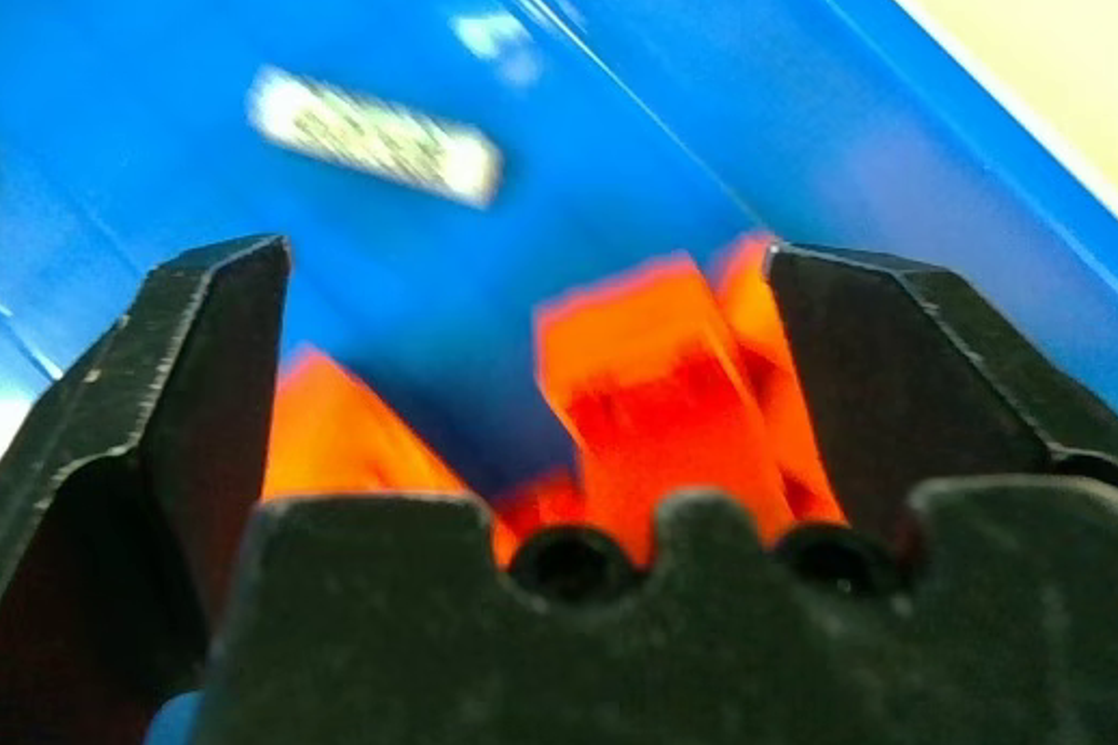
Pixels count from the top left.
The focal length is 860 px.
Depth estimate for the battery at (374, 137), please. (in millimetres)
166 millimetres
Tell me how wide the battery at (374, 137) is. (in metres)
0.016 metres
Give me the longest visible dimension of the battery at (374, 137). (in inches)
2.1 inches
